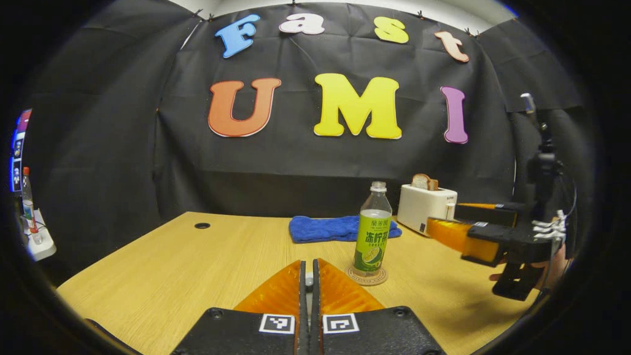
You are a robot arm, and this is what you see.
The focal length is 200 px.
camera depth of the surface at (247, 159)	27.3 in
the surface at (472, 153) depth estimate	23.7 in
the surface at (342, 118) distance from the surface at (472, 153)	22.2 in
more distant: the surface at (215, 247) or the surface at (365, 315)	the surface at (215, 247)
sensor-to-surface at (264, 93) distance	28.1 in
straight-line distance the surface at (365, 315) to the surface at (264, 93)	32.6 in
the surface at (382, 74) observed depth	27.9 in
